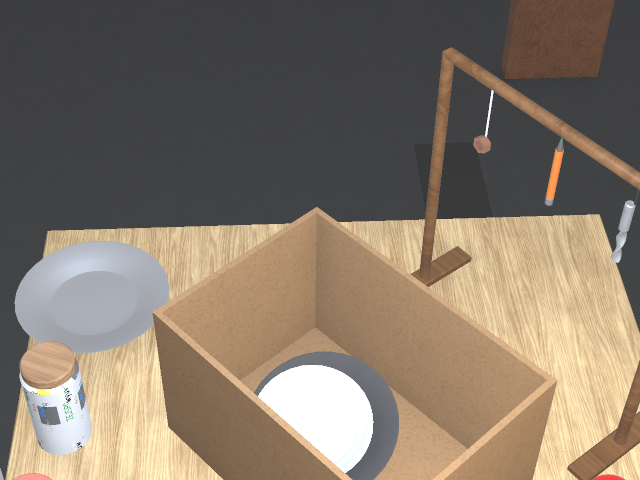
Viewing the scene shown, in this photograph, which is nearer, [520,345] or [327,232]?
[327,232]

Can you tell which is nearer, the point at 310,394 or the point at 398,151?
the point at 310,394

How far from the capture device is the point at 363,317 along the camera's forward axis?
145.8cm

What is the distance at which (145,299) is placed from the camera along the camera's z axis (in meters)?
1.59

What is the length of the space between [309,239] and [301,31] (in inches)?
93.17

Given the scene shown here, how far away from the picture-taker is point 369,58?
3.60m

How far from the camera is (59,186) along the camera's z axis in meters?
3.15

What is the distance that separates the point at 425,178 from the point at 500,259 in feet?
3.65

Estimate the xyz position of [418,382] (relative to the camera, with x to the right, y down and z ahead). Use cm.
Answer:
(12.5, 18.1, 143.5)

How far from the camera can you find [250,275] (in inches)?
54.52

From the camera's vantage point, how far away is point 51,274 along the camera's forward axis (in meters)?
1.62

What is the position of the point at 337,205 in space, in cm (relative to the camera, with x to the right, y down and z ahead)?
(4.8, -9.5, 310.6)

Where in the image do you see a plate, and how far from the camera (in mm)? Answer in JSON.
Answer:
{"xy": [91, 296], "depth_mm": 1603}

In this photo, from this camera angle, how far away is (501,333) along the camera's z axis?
1568 millimetres

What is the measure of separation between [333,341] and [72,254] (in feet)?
1.34

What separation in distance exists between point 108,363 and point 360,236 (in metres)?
0.43

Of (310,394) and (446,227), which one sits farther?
(446,227)

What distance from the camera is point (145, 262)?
1.64m
